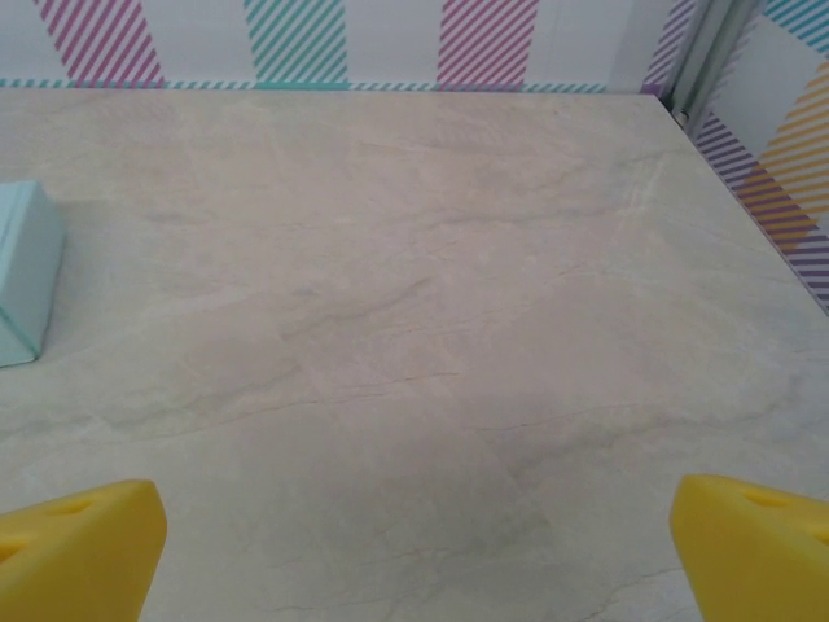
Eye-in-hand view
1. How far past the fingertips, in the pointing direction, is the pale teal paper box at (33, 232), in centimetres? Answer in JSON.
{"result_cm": 19.8}
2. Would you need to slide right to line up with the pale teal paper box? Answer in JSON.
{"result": false}
